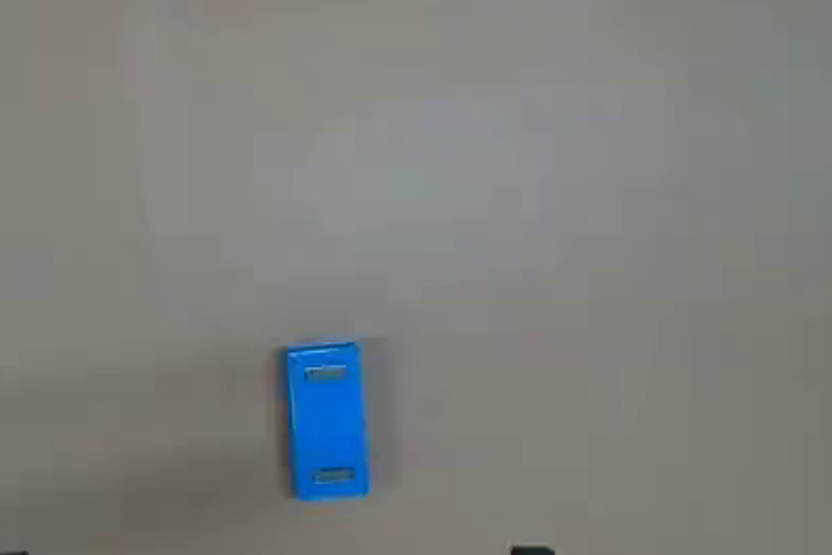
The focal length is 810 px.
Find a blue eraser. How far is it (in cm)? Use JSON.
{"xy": [324, 372], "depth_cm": 56.5}
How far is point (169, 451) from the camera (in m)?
0.598
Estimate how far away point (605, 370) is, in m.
0.605
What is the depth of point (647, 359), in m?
0.606
